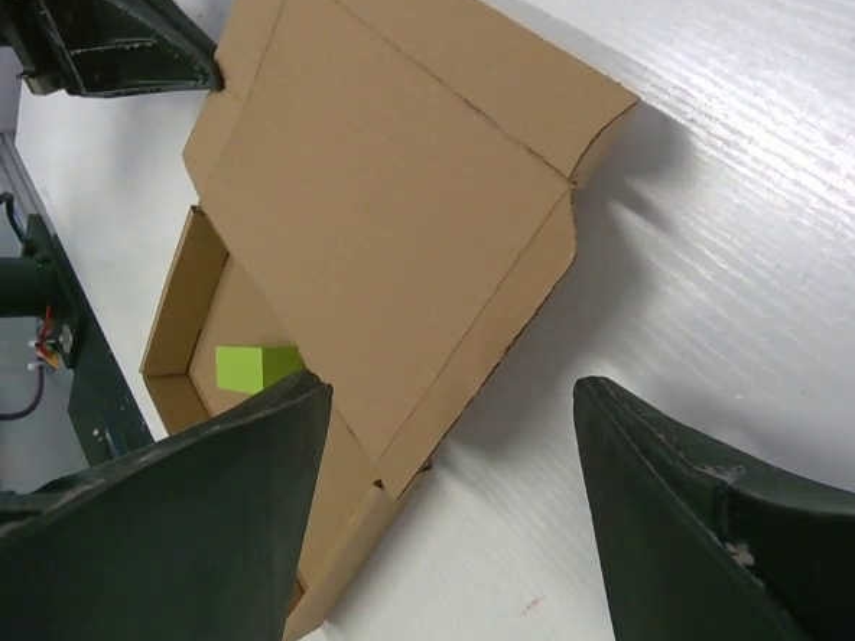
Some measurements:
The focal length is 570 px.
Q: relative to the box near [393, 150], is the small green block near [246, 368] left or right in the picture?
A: left
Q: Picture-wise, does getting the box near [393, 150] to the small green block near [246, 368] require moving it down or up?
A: down
